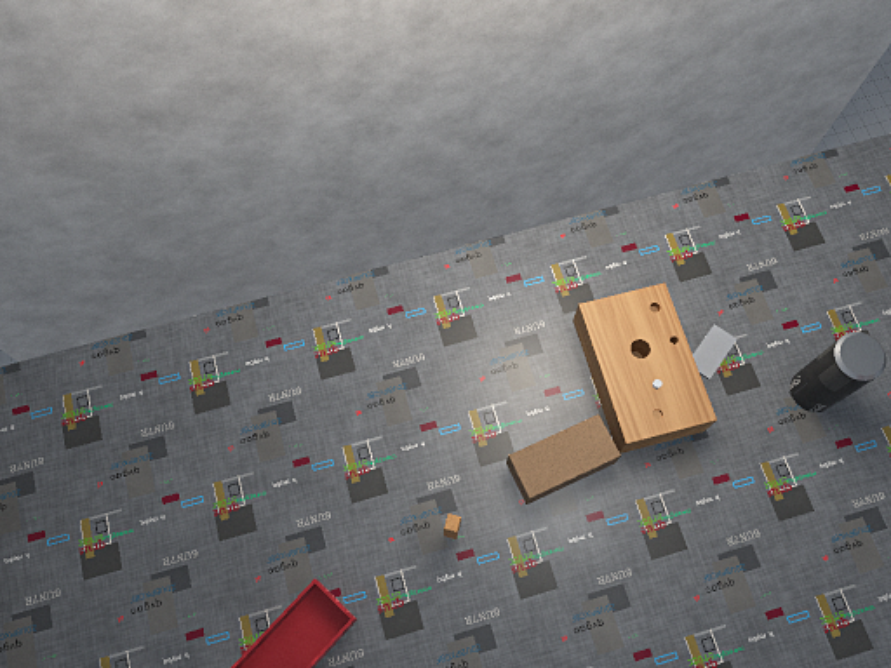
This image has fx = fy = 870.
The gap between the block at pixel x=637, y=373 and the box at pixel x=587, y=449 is 9 millimetres.
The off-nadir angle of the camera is 20°.
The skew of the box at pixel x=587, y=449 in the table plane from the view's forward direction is 66°.
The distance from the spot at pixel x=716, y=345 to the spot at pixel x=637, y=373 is 127 millimetres.
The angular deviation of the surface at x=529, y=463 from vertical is 90°.
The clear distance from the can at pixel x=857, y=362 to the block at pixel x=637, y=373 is 111 millimetres.
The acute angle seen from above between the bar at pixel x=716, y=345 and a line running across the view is 53°.
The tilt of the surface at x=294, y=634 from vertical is 90°.
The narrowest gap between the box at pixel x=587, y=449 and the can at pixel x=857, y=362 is 224 millimetres.
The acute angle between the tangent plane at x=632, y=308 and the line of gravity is 90°.
